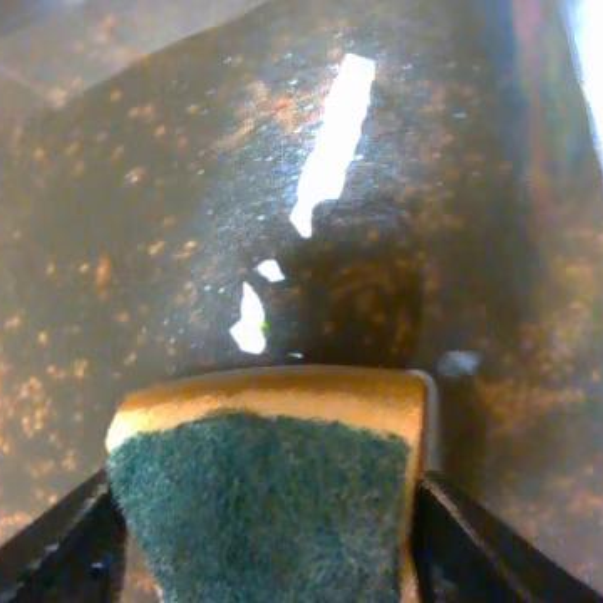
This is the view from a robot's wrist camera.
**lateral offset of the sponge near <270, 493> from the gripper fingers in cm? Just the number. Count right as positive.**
0.1

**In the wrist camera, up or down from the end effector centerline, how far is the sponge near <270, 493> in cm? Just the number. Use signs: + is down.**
-0.8

